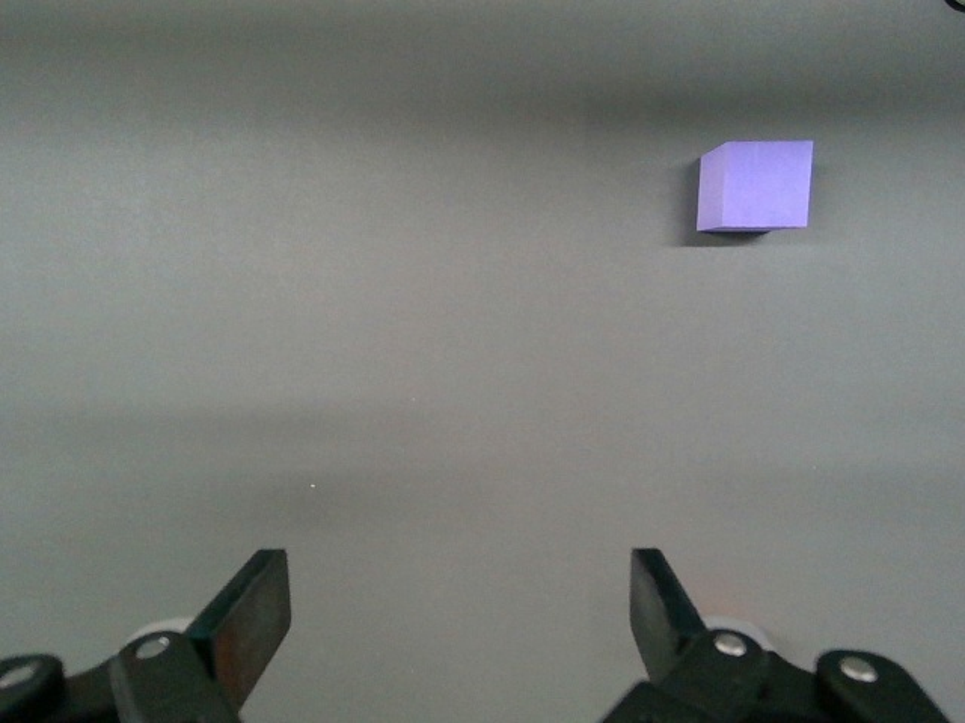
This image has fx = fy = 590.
Q1. How far should the jaws open to grab the purple block at pixel 756,181? A rough figure will do.
A1. That'd be about 8 cm.

Q2. Guess how far the purple block at pixel 756,181 is from the lens. A rough figure will do.
A2. I'd estimate 41 cm.

